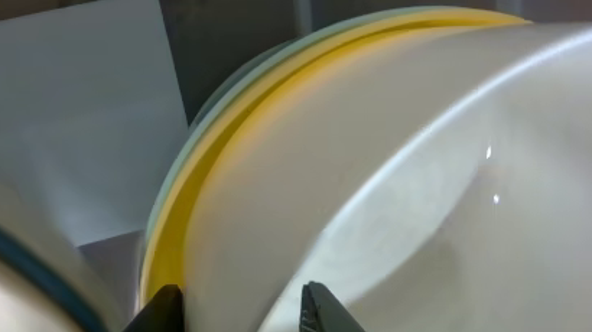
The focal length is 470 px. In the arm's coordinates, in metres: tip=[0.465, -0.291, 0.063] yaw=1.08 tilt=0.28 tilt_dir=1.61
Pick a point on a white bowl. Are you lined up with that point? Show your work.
White bowl: at (446, 220)
Where the gripper would land: (200, 189)
Gap right in the picture ≈ 0.078 m
Gap up in the picture ≈ -0.010 m
Picture right, in the arm's axes = (cos(yaw), sin(yaw)) = (cos(1.08), sin(1.08)) = (0.471, 0.882)
Picture up, in the arm's axes = (-sin(yaw), cos(yaw)) = (-0.882, 0.471)
Move = gap right × picture right + gap up × picture up = 0.078 × (0.471, 0.882) + (-0.010) × (-0.882, 0.471) = (0.046, 0.064) m
Target = tip + move = (0.465, -0.291) + (0.046, 0.064) = (0.511, -0.227) m
Length of the move = √(0.046² + 0.064²) = 0.079 m
Lined up (within 0.02 m)? 0.079 ≥ 0.02, so no
